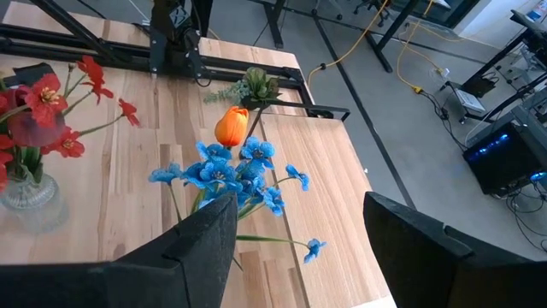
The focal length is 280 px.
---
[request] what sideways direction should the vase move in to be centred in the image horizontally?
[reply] right
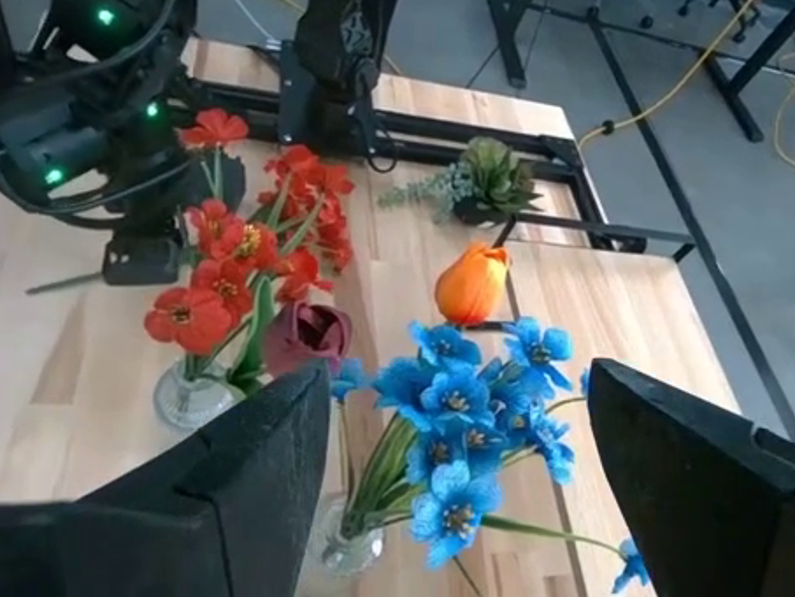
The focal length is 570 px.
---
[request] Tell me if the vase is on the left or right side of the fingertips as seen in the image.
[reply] left
